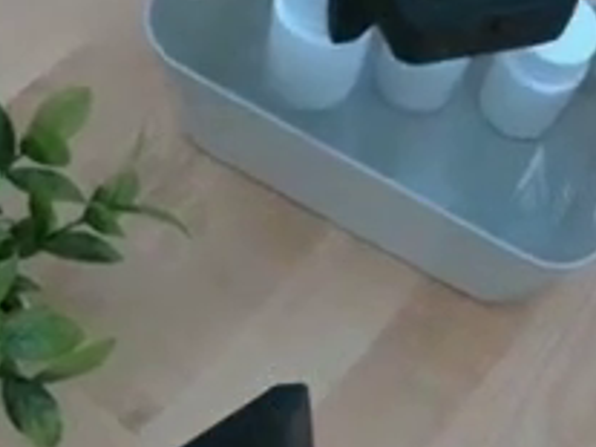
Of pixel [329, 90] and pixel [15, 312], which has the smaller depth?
Pixel [15, 312]
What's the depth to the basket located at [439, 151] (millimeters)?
Approx. 432 millimeters
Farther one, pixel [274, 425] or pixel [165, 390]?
Pixel [165, 390]
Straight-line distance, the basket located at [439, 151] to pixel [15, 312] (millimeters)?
Approx. 218 millimeters
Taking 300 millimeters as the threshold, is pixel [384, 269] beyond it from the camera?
Yes
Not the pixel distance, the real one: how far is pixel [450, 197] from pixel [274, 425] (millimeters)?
Approx. 339 millimeters
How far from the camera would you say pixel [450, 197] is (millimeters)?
Approx. 424 millimeters
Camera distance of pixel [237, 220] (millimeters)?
Approx. 415 millimeters
